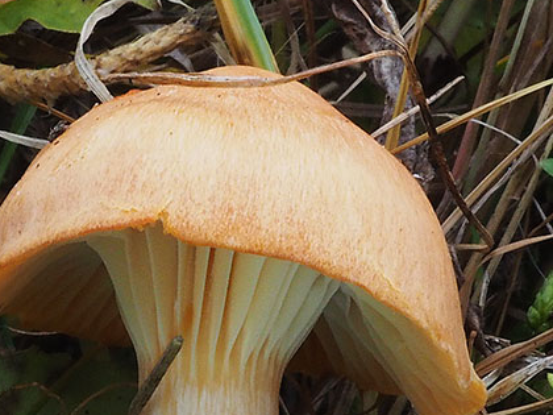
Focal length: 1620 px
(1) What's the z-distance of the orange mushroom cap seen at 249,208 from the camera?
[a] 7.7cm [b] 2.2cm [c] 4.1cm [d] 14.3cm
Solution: d
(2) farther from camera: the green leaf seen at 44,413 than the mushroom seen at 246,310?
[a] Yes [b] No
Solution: a
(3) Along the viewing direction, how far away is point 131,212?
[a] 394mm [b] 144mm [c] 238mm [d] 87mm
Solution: b
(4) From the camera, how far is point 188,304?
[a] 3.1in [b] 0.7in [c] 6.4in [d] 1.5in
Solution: c
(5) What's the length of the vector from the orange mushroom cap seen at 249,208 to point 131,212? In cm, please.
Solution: 1.1cm
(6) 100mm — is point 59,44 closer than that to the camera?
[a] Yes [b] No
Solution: b
